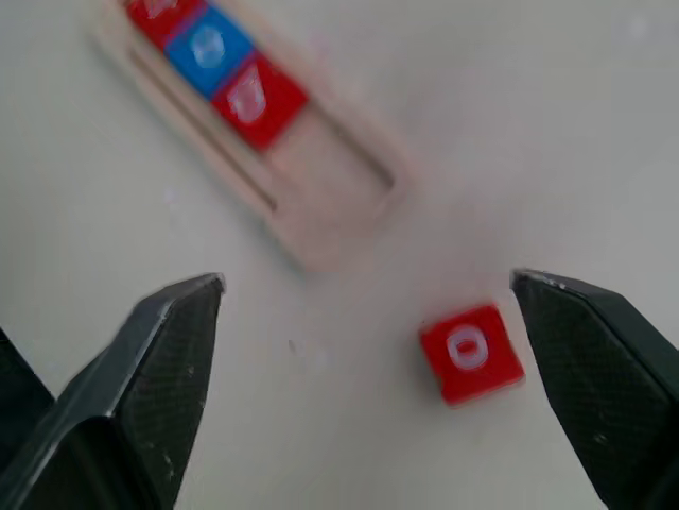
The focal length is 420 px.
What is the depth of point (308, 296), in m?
0.17
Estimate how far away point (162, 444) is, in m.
0.07
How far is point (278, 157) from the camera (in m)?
0.18
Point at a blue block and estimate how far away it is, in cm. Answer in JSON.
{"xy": [208, 52], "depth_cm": 18.4}
